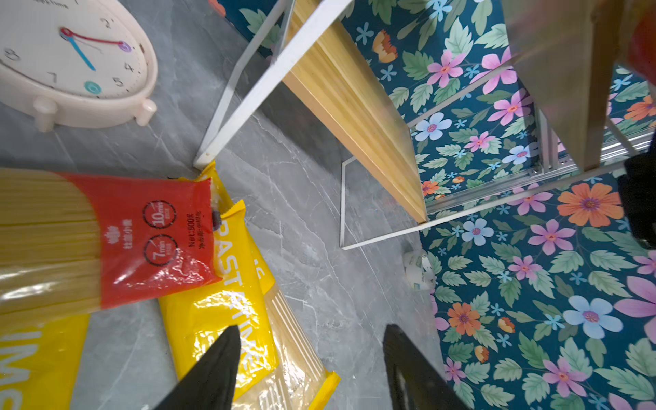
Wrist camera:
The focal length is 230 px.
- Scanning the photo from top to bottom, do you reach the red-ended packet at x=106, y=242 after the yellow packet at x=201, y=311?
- no
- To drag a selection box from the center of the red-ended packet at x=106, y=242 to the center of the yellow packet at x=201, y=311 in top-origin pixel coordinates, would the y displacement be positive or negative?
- positive
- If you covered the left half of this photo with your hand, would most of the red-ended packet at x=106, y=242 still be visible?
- no
